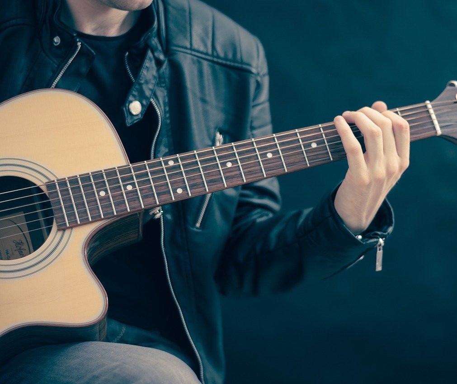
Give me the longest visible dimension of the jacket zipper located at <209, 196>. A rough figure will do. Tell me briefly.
It comes to about 13 cm.
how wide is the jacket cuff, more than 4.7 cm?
Yep.
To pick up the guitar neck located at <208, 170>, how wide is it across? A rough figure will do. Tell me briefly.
5 cm, roughly.
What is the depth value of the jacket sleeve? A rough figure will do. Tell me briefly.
108 cm or so.
